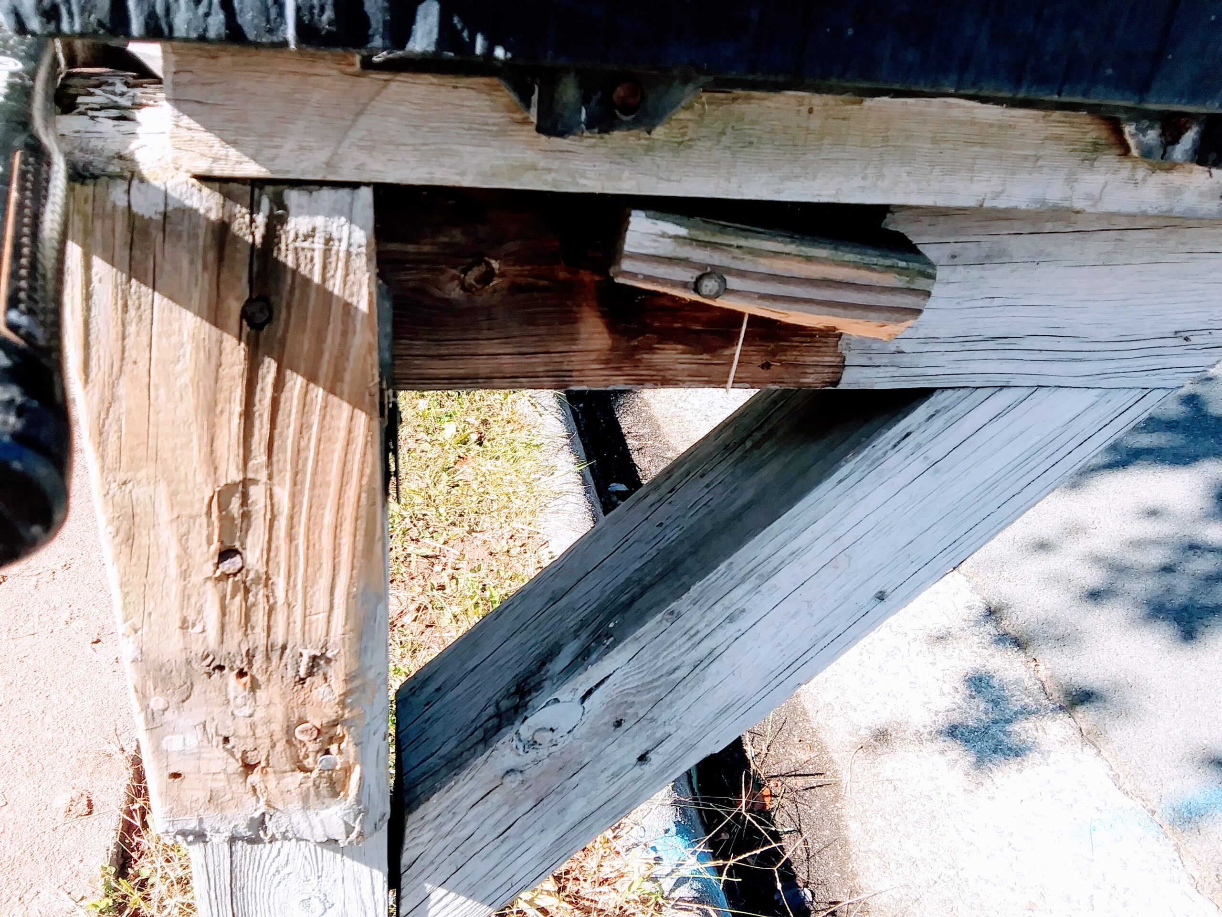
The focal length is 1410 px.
Question: The surface at (629, 662) — depth?
Answer: Roughly 68.6 centimetres from the viewpoint.

Question: Tell me the distance between the metal bracket near (599, 99) and the surface at (500, 16).
Answer: Estimated: 5.1 centimetres.

Question: the depth at the metal bracket near (599, 99)?
Answer: Roughly 48.6 centimetres.

Question: How far does the surface at (143, 322) lie from the point of view of this shot?
Answer: About 51.1 centimetres from the camera.

Question: How far into the scene is the surface at (500, 16), counting from the camera?
Answer: Its depth is about 44.9 centimetres.

